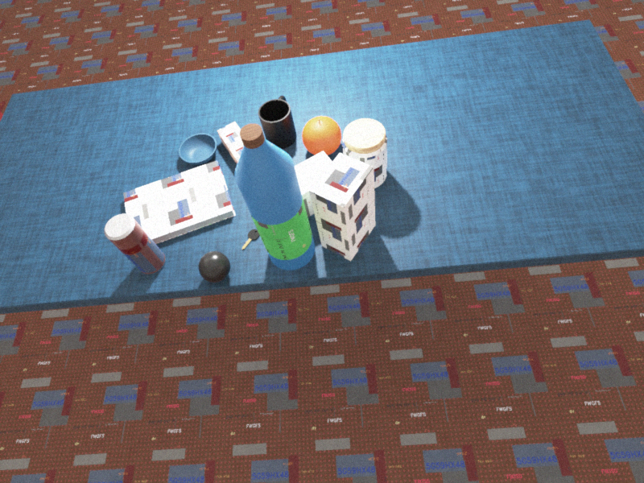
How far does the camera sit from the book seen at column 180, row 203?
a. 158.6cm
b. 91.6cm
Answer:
b
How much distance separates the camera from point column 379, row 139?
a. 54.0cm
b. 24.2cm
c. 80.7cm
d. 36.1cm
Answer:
c
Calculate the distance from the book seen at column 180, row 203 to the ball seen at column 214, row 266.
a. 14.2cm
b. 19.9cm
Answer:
b
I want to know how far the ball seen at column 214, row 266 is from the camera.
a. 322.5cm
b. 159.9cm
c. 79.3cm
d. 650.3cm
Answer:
c
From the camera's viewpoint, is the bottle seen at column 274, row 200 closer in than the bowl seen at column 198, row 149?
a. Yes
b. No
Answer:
a
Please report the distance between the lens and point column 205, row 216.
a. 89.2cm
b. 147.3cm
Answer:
a
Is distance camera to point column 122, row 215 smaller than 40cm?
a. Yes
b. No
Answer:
b
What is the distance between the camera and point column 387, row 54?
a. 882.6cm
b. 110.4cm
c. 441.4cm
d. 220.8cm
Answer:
b
